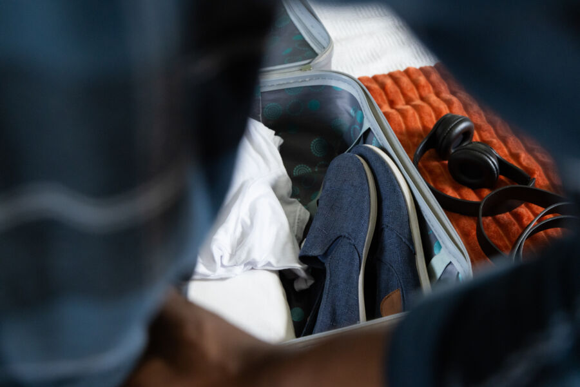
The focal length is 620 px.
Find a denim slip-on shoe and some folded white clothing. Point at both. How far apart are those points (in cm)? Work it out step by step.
Denim slip-on shoe: at (341, 244), depth ≈ 83.3 cm
Folded white clothing: at (256, 214), depth ≈ 85.8 cm
Offset in the image plane ≈ 12.3 cm
Depth offset = 85.8 - 83.3 = 2.5 cm
Total distance = √(offset in the image plane² + depth offset²) = √(12.3² + 2.5²) = 12.6 cm
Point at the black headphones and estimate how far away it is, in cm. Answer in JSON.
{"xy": [467, 162], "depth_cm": 93.4}
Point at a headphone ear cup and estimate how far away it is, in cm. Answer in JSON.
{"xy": [475, 166], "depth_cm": 93.1}
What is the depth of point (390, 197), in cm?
82.9
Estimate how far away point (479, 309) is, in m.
0.36
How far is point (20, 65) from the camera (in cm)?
35.3
